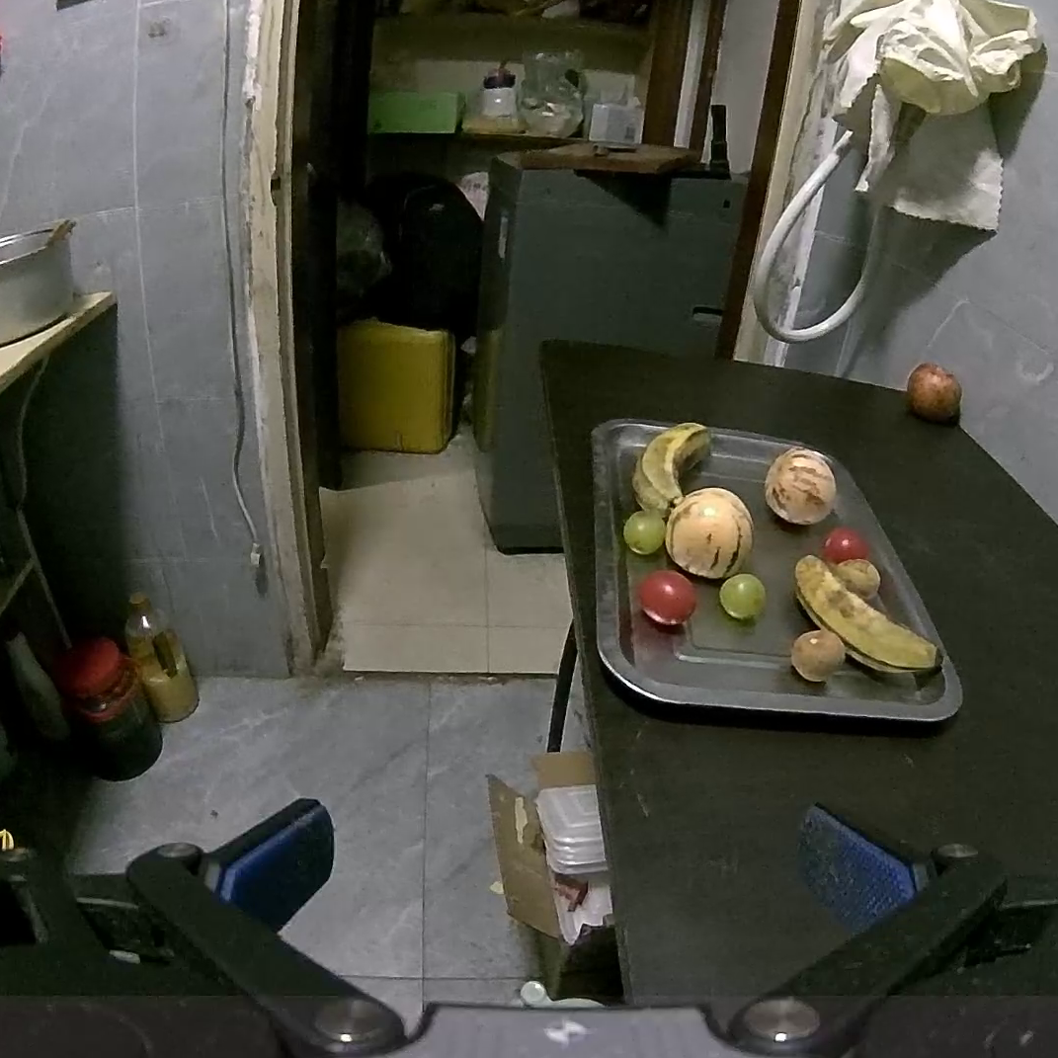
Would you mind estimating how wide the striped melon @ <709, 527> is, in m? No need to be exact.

0.05 m

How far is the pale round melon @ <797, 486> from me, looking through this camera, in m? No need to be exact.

0.47 m

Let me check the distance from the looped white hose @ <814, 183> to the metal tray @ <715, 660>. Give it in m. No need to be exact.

0.70 m

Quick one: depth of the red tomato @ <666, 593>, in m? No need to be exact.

0.39 m

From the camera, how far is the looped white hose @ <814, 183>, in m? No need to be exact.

0.74 m

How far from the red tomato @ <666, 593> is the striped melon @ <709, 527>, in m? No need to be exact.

0.06 m

